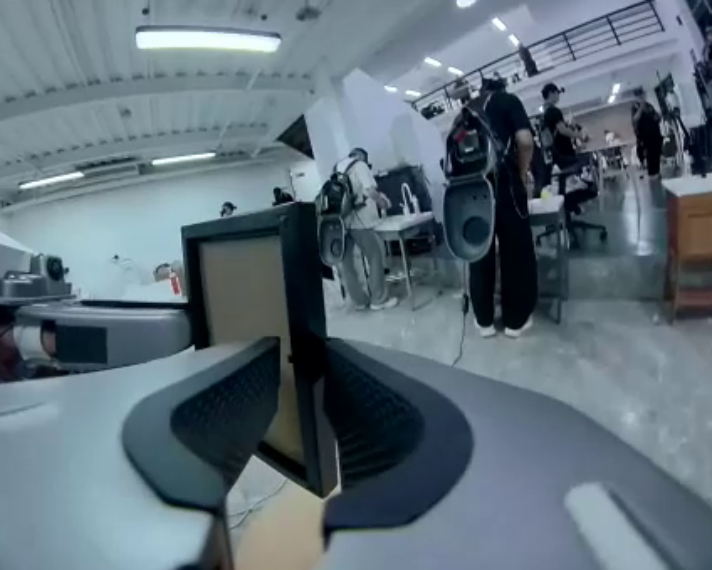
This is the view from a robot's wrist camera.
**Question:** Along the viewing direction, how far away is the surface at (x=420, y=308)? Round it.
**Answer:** About 207 cm from the camera.

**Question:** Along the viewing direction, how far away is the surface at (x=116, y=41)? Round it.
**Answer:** About 70 cm from the camera.

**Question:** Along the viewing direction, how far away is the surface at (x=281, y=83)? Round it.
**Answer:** About 203 cm from the camera.

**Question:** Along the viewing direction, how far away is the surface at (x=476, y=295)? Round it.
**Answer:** About 148 cm from the camera.

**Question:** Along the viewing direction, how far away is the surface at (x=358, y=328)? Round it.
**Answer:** About 197 cm from the camera.

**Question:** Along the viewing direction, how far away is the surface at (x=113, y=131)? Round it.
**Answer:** About 175 cm from the camera.

